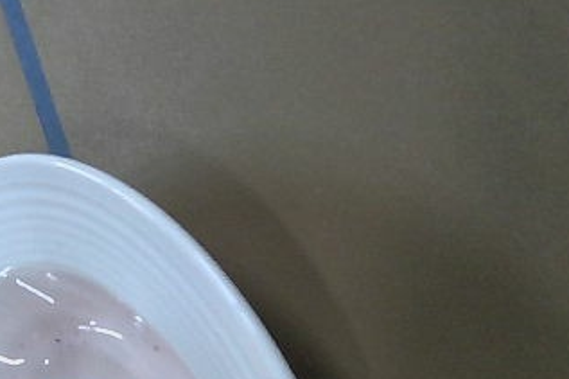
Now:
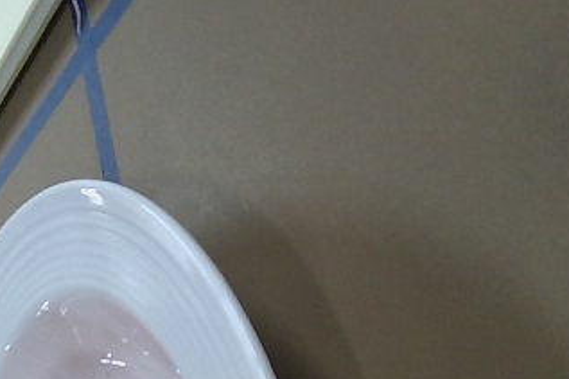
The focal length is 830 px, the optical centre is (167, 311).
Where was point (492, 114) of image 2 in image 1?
[490, 93]
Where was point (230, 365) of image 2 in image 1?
[244, 367]
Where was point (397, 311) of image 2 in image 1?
[393, 285]
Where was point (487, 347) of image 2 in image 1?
[491, 326]
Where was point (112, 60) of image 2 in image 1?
out of view
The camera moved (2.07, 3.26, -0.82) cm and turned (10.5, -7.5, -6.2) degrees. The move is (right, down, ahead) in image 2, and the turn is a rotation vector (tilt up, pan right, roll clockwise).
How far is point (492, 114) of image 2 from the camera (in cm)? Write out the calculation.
Match in image 1: (490, 93)
Lens distortion: small
Corrected for the turn = (490, 93) rotated by (-10.5, 7.5, 6.2) degrees = (626, 284)
Parallax in y = 284 − 114 = 170 px
Pixels from centre = 284 − 311 = -27 px
Depth = (focal length × move down − pixels from centre × move ahead) / parallax = (830 × 3.26 − (-27) × (-0.82)) / 170 = (2705.8 − 22.14) / 170 = 2683.66 / 170 = 15.8 cm
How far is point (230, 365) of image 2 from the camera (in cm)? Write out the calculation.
Match in image 1: (244, 367)
Lens distortion: small
Corrected for the turn = (244, 367) rotated by (-10.5, 7.5, 6.2) degrees = (344, 541)
Parallax in y = 541 − 365 = 176 px
Pixels from centre = 541 − 311 = 230 px
Depth = (focal length × move down − pixels from centre × move ahead) / parallax = (830 × 3.26 − 230 × (-0.82)) / 176 = (2705.8 − (-188.6)) / 176 = 2894.4 / 176 = 16.4 cm
